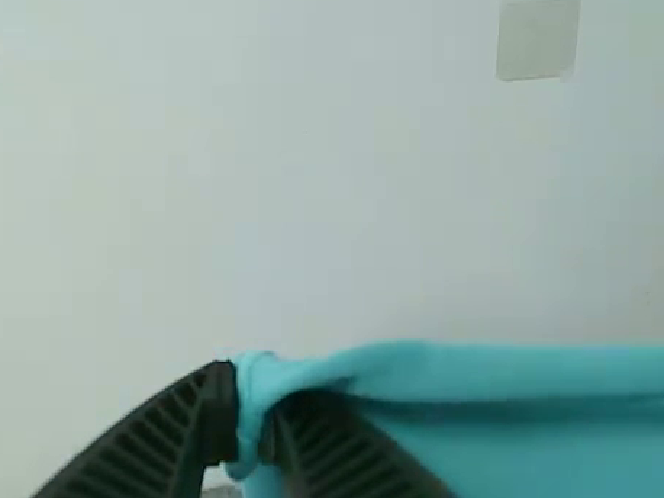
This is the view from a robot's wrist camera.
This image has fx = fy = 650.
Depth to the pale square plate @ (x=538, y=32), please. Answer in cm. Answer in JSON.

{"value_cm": 49.9}

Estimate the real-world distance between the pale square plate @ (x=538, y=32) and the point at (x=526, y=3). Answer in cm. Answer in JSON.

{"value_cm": 2.3}

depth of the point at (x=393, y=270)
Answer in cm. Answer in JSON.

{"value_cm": 55.4}

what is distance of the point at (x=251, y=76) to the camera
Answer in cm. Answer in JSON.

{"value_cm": 48.1}

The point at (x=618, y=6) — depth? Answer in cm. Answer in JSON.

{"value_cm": 49.8}

